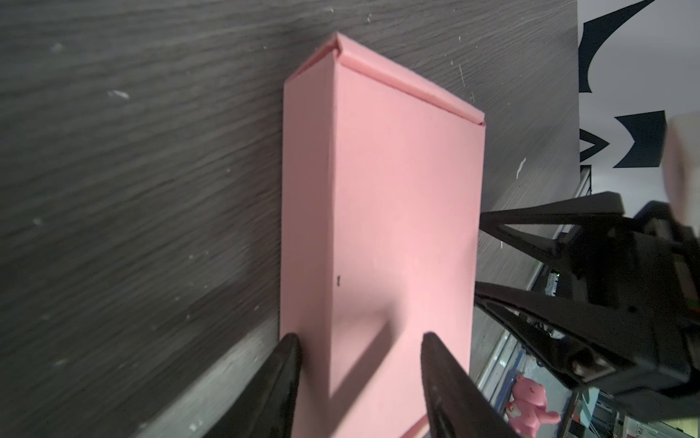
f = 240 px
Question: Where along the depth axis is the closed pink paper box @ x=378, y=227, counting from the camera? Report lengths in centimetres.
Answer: Estimated at 9.0 centimetres.

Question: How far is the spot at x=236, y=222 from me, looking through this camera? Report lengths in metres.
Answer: Roughly 0.099 metres.

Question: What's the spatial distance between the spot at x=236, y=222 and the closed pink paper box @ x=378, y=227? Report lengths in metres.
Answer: It's about 0.058 metres.

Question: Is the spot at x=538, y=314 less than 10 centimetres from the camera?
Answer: no

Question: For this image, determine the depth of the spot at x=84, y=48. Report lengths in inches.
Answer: About 2.8 inches.

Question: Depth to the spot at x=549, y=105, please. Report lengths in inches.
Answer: I'd estimate 13.1 inches.

